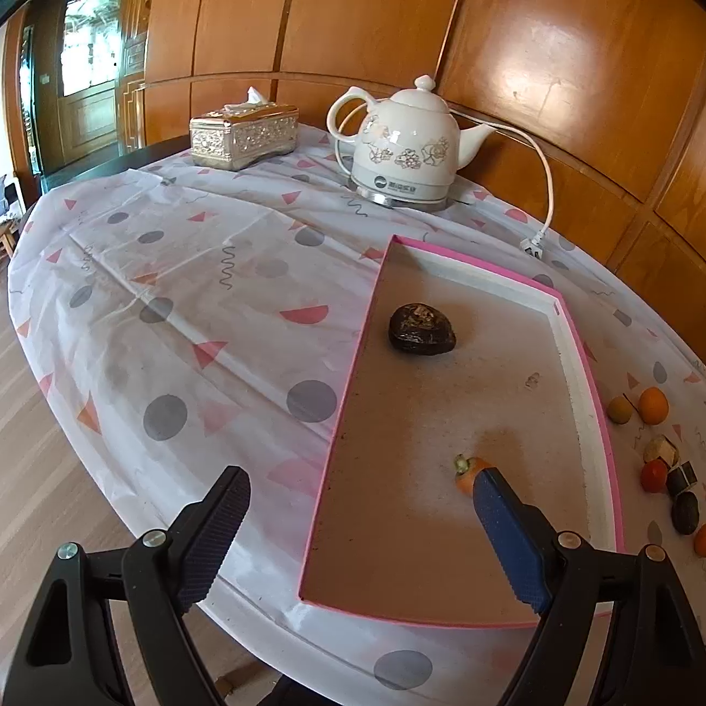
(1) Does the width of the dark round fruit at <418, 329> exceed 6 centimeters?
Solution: nope
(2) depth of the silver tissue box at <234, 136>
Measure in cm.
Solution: 38.6
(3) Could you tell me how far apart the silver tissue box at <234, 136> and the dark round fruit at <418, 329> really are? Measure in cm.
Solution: 44.4
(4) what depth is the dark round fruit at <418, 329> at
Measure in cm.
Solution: 22.3
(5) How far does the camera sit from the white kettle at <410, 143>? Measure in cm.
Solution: 33.6
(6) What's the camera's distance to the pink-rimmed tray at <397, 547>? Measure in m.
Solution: 0.157
